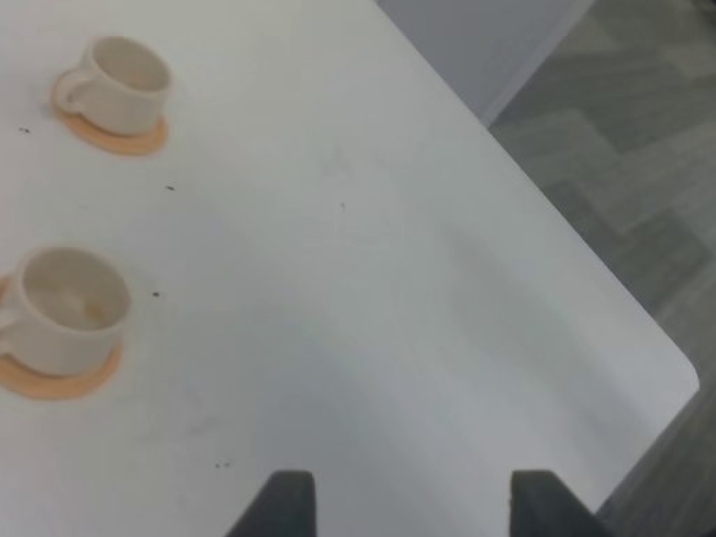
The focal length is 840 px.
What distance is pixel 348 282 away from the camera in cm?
60.5

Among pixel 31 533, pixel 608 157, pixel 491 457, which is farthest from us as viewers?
pixel 608 157

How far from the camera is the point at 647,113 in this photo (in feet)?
9.606

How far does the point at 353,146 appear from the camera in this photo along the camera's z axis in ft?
2.308

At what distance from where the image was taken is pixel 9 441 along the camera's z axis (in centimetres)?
41.0

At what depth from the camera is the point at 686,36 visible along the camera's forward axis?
358.8cm

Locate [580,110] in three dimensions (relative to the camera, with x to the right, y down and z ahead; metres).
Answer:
(0.709, -0.504, 2.679)

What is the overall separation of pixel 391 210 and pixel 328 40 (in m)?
0.195

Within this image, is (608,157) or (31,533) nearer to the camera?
(31,533)

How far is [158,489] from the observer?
17.14 inches

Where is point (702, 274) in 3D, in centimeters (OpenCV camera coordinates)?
(101.2, 1.6, 245.8)

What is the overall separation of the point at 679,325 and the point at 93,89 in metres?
1.992

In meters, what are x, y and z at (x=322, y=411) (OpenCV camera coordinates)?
(-0.022, 0.088, 0.521)

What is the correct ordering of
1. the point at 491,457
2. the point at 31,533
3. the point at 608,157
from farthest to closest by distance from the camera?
the point at 608,157 > the point at 491,457 > the point at 31,533

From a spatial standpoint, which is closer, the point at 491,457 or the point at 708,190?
the point at 491,457

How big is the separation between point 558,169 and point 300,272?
193.0 centimetres

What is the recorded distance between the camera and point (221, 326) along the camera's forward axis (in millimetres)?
519

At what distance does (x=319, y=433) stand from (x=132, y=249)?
0.160m

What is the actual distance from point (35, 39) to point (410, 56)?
371 millimetres

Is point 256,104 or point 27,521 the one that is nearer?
point 27,521

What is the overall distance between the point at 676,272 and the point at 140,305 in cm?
215.5

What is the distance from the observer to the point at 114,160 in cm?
55.9

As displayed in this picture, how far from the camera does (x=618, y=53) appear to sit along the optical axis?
3110mm
